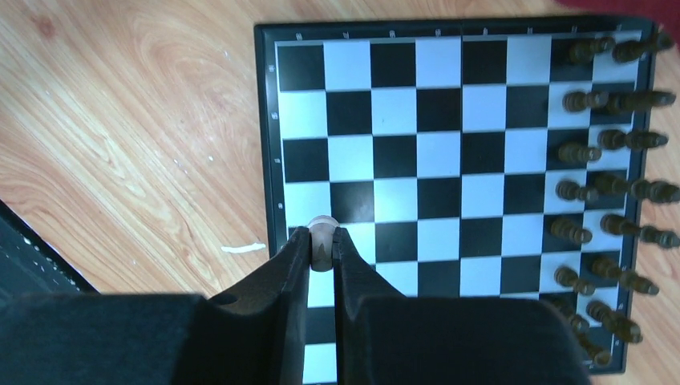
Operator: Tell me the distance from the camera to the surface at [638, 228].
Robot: ~23.1 centimeters
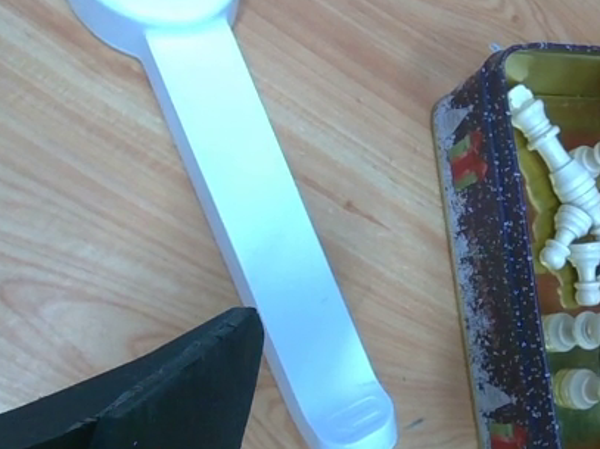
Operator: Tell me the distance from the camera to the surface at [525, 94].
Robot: ~26.6 centimeters
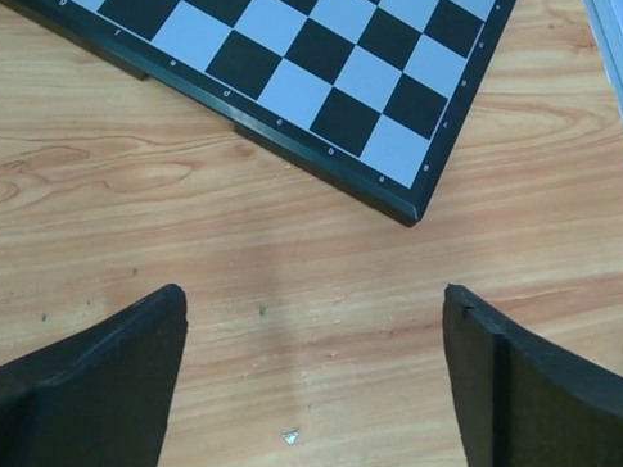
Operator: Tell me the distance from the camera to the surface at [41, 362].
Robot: ~9.3 centimeters
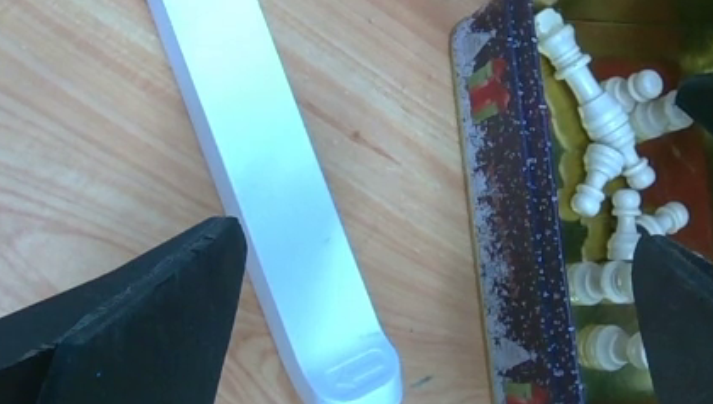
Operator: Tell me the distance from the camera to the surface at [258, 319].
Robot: ~24.5 centimeters
